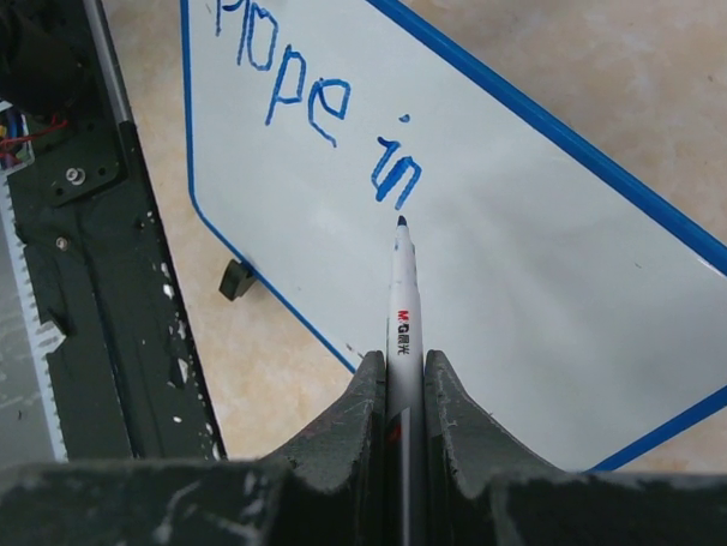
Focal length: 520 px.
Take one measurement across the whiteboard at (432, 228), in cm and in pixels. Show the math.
Real size ≈ 30.3 cm
Endpoints: (182, 40), (692, 423)
Apparent size = √((692 − 182)² + (423 − 40)²) = 638 px
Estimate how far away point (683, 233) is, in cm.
16.3
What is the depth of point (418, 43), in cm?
18.7
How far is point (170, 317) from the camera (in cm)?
38.8
